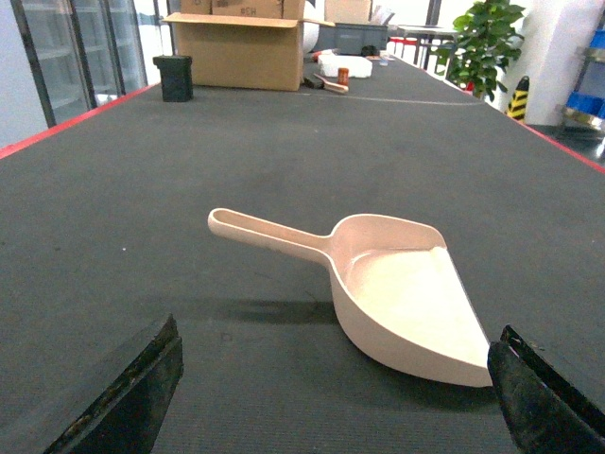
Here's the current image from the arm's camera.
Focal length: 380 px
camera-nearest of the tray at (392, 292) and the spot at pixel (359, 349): spot at pixel (359, 349)
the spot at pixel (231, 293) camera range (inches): 16.8
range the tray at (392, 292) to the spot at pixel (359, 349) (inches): 3.6
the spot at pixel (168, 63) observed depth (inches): 48.1
